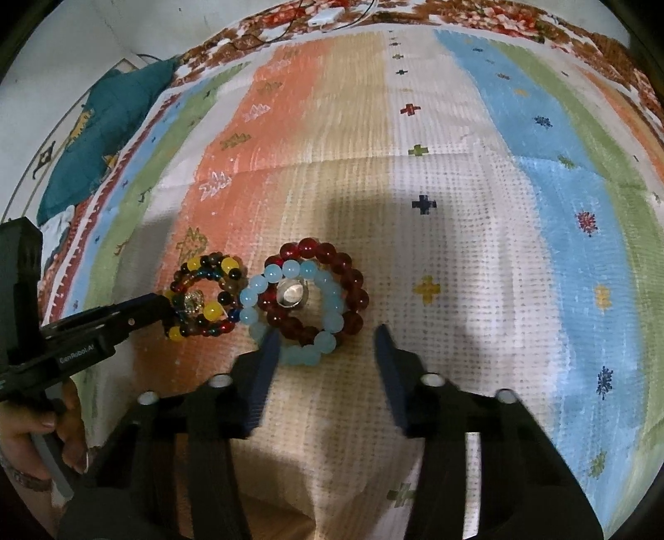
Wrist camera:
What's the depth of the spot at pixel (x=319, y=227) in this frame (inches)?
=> 6.8 in
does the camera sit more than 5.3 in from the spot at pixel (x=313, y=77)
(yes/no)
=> Yes
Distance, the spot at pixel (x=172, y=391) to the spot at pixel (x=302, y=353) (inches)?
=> 4.5 in
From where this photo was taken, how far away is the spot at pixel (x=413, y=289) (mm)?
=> 139 mm
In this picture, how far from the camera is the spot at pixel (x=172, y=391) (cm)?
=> 15.0 cm
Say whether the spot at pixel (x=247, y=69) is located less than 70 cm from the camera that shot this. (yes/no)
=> Yes
